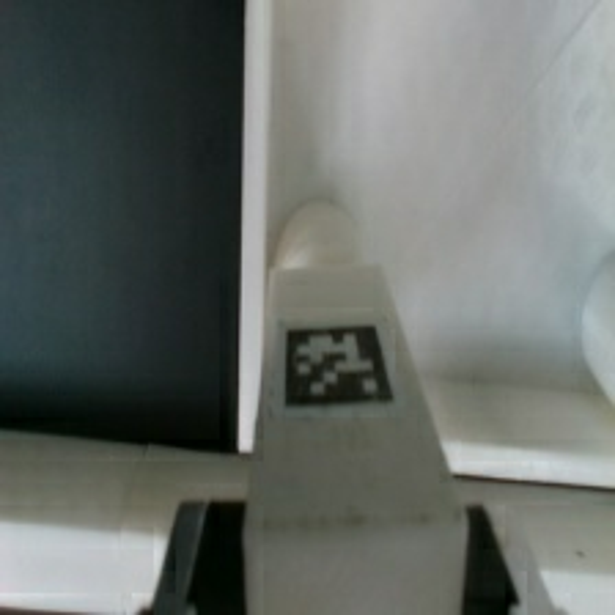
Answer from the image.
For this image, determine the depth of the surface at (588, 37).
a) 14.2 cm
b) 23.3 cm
a)
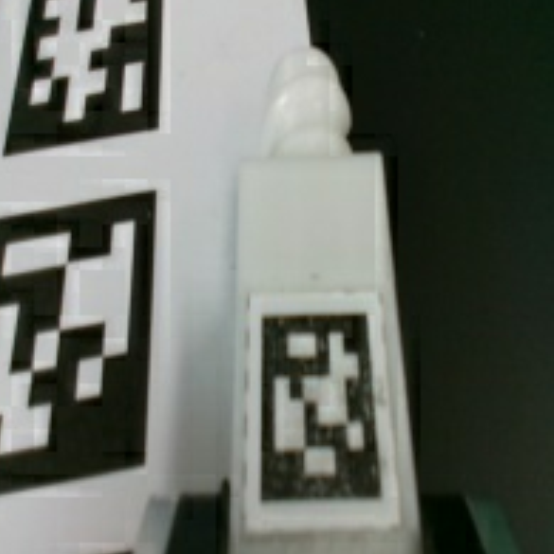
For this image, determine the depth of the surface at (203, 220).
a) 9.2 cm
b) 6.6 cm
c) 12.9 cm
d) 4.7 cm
c)
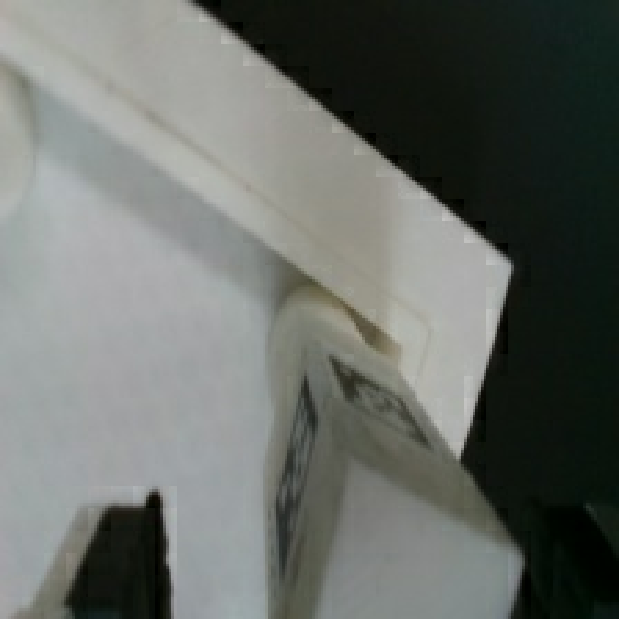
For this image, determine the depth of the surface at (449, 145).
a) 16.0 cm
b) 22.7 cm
a)
